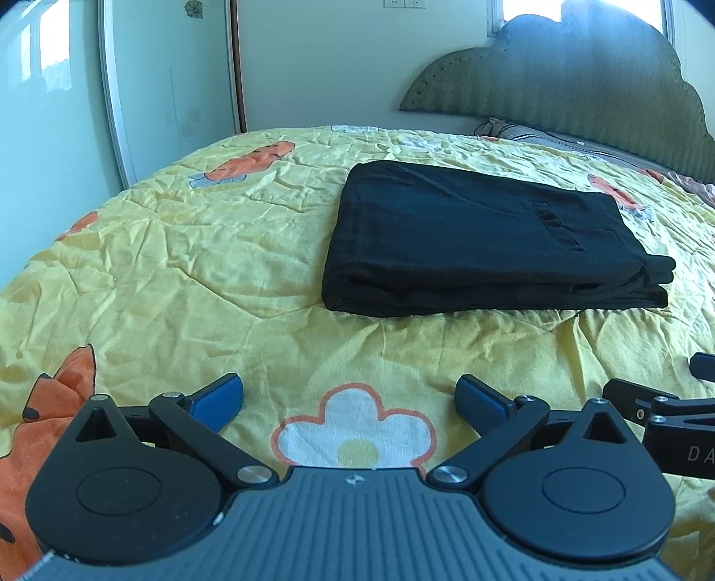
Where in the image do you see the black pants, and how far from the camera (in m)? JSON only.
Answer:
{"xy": [483, 242], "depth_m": 0.199}

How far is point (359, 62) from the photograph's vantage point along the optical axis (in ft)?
3.66

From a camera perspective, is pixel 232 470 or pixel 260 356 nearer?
pixel 232 470

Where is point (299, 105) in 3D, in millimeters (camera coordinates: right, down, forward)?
(-233, -840, 1264)

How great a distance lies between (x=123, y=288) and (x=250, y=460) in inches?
7.92

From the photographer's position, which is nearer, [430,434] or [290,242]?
[430,434]

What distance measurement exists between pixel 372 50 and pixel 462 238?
1.30 m

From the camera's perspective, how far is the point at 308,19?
101.3cm

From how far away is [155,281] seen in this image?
0.20 meters

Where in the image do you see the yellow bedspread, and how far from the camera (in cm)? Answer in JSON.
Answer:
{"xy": [179, 250], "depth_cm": 23.8}

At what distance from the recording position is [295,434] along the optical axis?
0.406 feet

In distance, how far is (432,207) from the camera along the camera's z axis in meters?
0.25

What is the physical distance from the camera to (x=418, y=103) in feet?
3.86

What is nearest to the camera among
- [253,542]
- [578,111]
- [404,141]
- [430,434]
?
[253,542]

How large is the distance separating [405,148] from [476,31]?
1.04 meters

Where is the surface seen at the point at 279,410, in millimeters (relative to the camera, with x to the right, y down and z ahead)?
(-31, 47, 133)

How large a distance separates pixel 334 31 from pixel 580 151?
1051 millimetres

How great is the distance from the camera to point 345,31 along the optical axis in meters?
1.04

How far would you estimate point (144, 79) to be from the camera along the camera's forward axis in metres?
0.67
